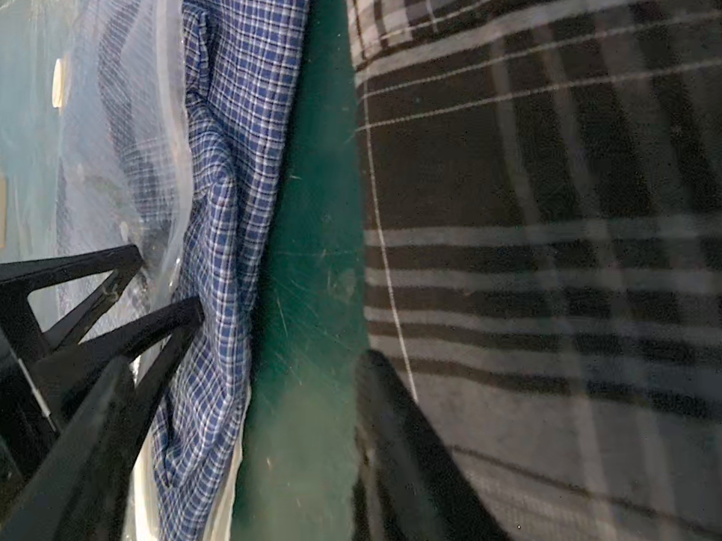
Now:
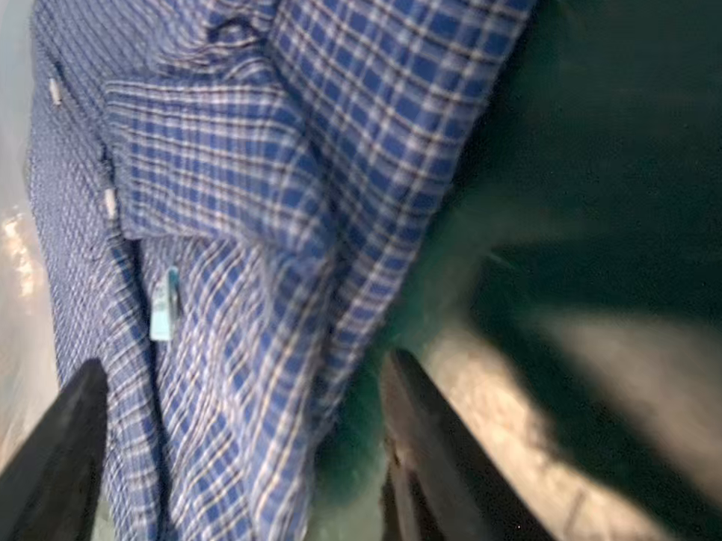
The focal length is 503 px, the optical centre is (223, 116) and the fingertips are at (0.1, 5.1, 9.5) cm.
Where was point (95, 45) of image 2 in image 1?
[108, 127]
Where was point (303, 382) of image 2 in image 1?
[229, 250]
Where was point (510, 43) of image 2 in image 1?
[289, 97]
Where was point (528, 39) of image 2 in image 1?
[295, 98]
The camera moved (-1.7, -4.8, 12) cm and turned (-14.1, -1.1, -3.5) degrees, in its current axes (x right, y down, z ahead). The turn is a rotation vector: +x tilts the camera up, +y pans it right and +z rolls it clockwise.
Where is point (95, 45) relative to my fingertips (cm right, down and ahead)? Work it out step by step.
In image 1: (108, 127)
Lens distortion: small, but non-square pixels can throw off triangulation
Depth ≈ 19.1 cm
Right of the camera ≈ -4.9 cm
Down from the camera ≈ -2.5 cm
Offset = (right, down, depth) - fingertips = (-4.9, -2.5, 19.1) - (0.1, 5.1, 9.5) = (-5.0, -7.6, 9.6) cm
Between the fingers? no
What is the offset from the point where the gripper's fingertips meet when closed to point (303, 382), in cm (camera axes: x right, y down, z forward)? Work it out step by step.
In image 1: (229, 250)
Lens distortion: small
Without the rotation = (229, 250) rotated by (14.1, 1.1, 3.5) degrees = (234, 124)
Parallax in y = 124 - 382 = -258 px
Pixels from centre = 124 - 116 = 8 px
Depth = (focal length · move down - pixels from centre · move ahead) / parallax = (503 · (-4.8) - 8 · 12) / (-258) = (-2414.4 - 96) / (-258) = -2510.4 / (-258) = 9.7 cm
Right of the camera ≈ 1.5 cm
Down from the camera ≈ 4.8 cm
Offset = (right, down, depth) - fingertips = (1.5, 4.8, 9.7) - (0.1, 5.1, 9.5) = (1.4, -0.3, 0.2) cm
Between the fingers? yes
